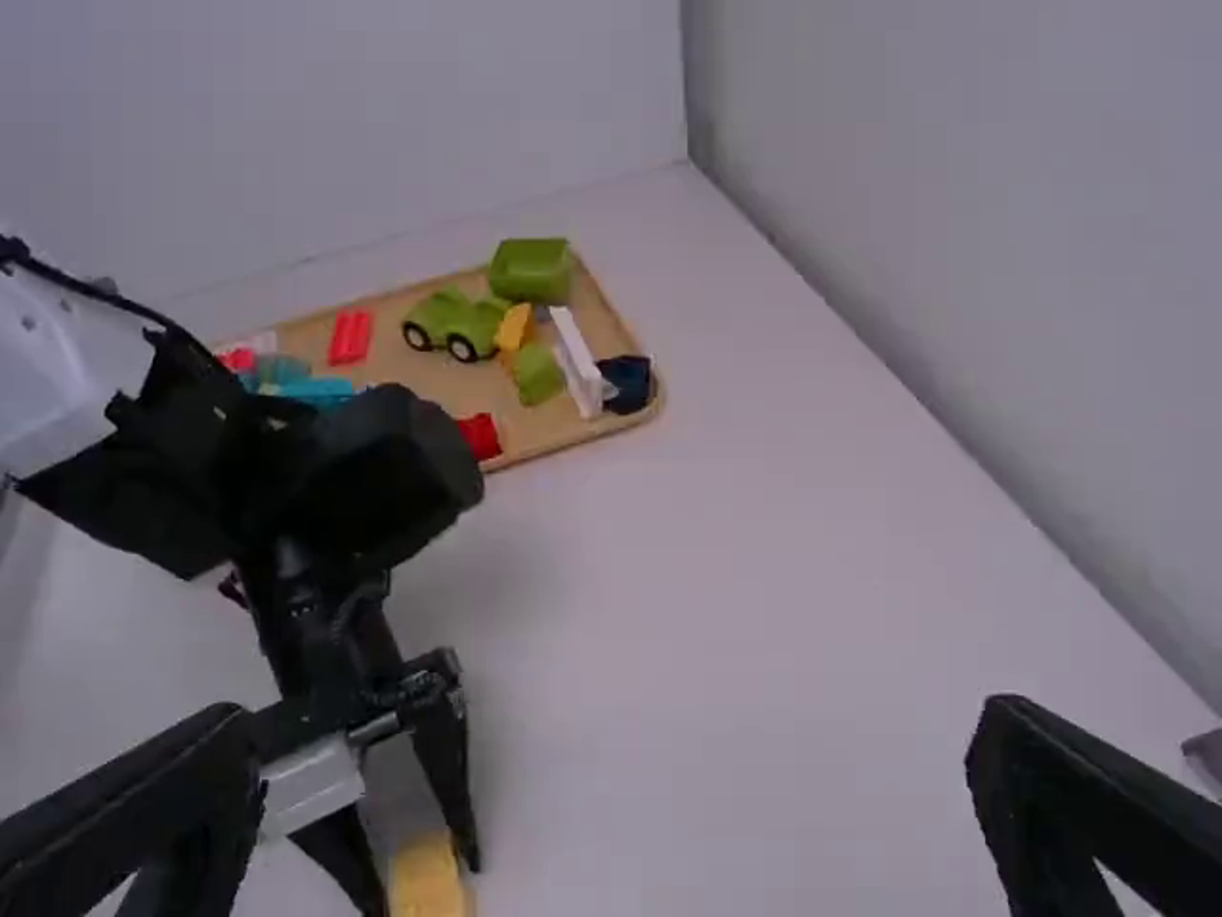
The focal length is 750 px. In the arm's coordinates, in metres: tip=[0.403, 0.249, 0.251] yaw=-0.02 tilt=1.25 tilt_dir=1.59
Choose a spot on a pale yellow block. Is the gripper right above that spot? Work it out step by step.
Pale yellow block: at (426, 883)
Where the gripper would land: below the image
Gap right in the image ≈ -0.122 m
Gap up in the image ≈ 0.071 m
Image right, in the arm's axes = (cos(yaw), sin(yaw)) = (cos(-0.02), sin(-0.02)) = (1.000, -0.020)
Image up, in the arm's axes = (-sin(yaw), cos(yaw)) = (0.020, 1.000)
Move = gap right · image right + gap up · image up = -0.122 · (1.000, -0.020) + 0.071 · (0.020, 1.000) = (-0.121, 0.073) m
Goal = tip + move = (0.403, 0.249) + (-0.121, 0.073) = (0.282, 0.322) m
Length of the move = √((-0.121)² + 0.073²) = 0.141 m
Lined up (within 0.02 m)? 0.141 ≥ 0.02, so no
